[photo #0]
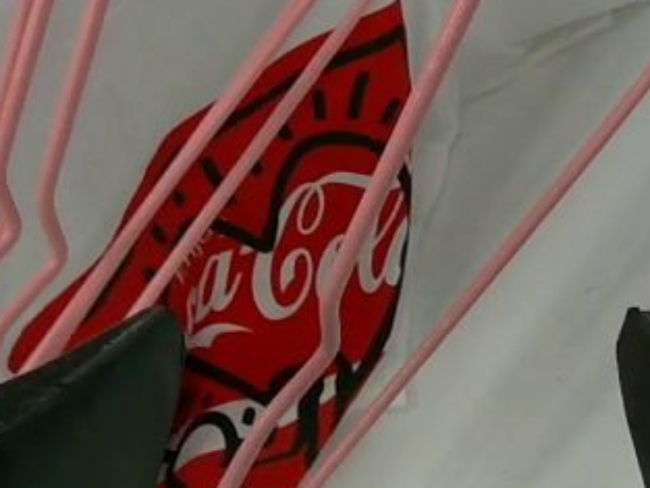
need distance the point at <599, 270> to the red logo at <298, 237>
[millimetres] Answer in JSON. {"estimate_mm": 167}
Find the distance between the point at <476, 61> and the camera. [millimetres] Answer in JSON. {"estimate_mm": 489}
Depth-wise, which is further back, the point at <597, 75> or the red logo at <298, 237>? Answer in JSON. {"estimate": "point at <597, 75>"}
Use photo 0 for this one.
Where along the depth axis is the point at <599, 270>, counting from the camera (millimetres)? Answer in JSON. {"estimate_mm": 445}
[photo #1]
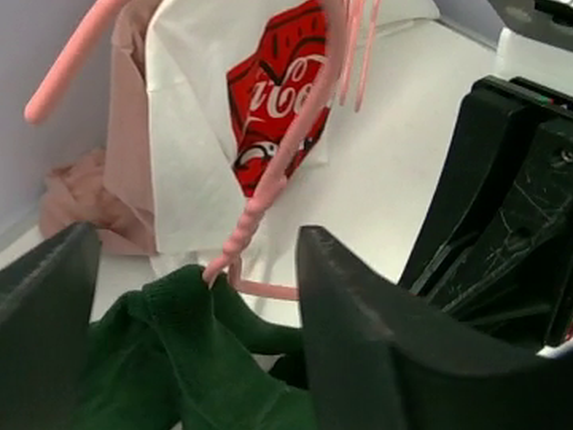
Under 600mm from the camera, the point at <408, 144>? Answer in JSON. {"estimate": false}
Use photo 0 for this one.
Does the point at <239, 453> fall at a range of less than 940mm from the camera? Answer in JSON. {"estimate": true}
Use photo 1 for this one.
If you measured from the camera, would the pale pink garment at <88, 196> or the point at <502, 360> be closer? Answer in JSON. {"estimate": "point at <502, 360>"}
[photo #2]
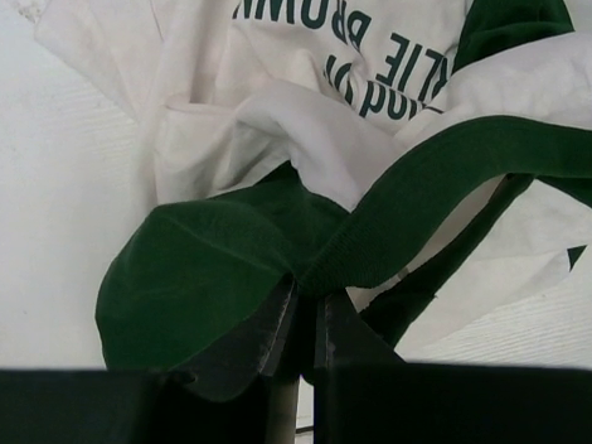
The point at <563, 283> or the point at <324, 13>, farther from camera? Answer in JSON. {"estimate": "point at <563, 283>"}
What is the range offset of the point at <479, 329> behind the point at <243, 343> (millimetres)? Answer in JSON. {"estimate_mm": 275}
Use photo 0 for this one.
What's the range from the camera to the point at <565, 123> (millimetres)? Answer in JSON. {"estimate_mm": 490}
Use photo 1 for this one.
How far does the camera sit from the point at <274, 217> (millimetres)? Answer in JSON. {"estimate_mm": 755}
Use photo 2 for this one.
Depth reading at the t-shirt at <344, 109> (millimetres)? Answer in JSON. {"estimate_mm": 246}
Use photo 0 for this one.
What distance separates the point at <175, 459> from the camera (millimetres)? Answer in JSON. {"estimate_mm": 407}
